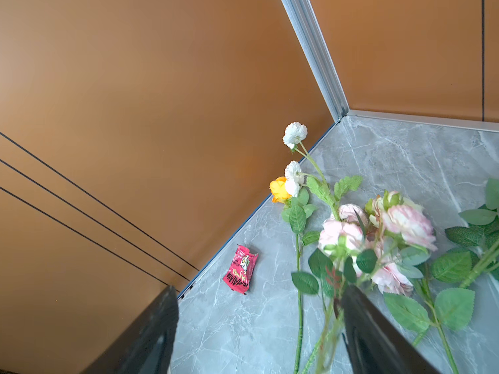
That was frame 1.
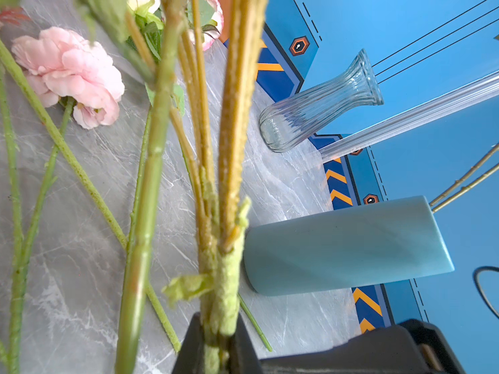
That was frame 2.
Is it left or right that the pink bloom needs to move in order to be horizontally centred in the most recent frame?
Right.
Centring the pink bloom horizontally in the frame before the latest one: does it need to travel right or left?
Left.
